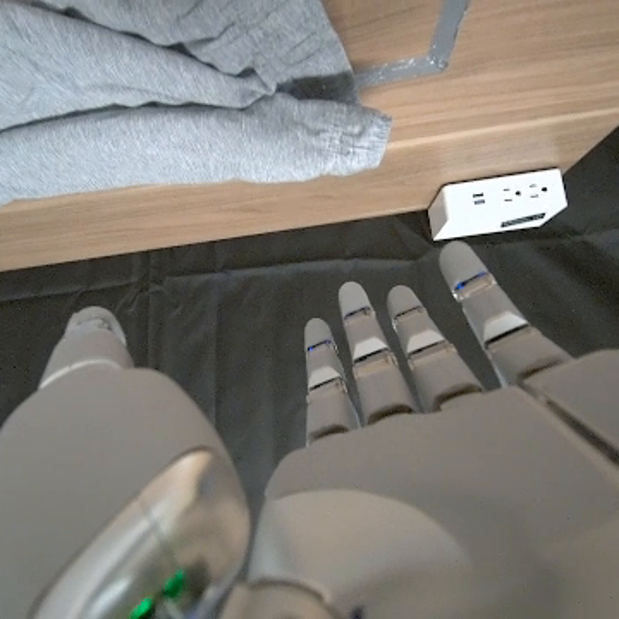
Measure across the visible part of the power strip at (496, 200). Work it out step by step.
Actual size ~ 7.0 cm
Edges: (493, 177), (501, 231)
Size in pixels = sqrt((501 - 493)**2 + (231 - 177)**2) = 55 px
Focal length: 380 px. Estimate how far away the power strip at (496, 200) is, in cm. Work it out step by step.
Depth = focal length * actual size / size in pixels = 380 * 7.0 / 55 = 48.4 cm
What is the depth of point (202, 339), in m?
0.540
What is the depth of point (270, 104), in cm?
26.7
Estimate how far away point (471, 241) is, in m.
0.538
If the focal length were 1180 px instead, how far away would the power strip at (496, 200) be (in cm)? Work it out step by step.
Depth = focal length * actual size / size in pixels = 1180 * 7.0 / 55 = 150.2 cm
